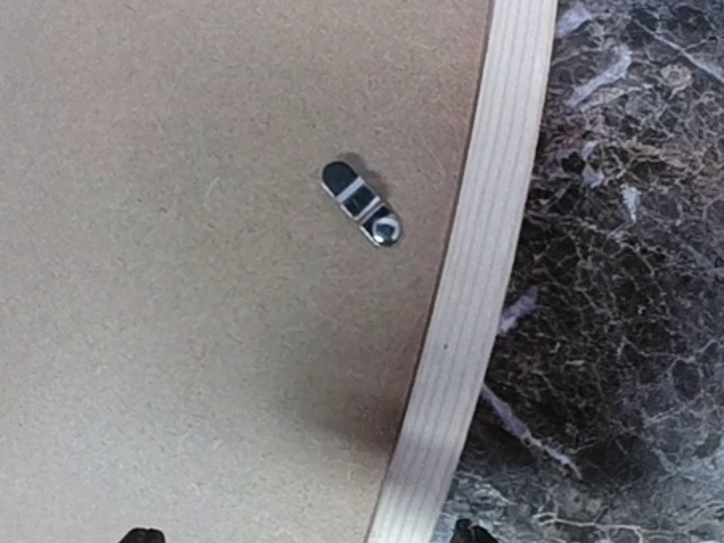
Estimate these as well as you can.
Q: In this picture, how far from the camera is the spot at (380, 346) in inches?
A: approx. 4.9 in
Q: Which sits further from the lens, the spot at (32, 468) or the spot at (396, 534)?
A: the spot at (32, 468)
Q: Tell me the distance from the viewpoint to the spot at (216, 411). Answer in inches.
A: approx. 5.3 in
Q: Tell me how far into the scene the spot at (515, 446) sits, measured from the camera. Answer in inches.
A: approx. 5.2 in
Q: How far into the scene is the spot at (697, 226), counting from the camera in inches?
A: approx. 4.8 in
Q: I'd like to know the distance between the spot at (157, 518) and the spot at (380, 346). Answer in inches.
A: approx. 3.3 in
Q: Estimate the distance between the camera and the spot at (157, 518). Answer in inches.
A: approx. 5.4 in
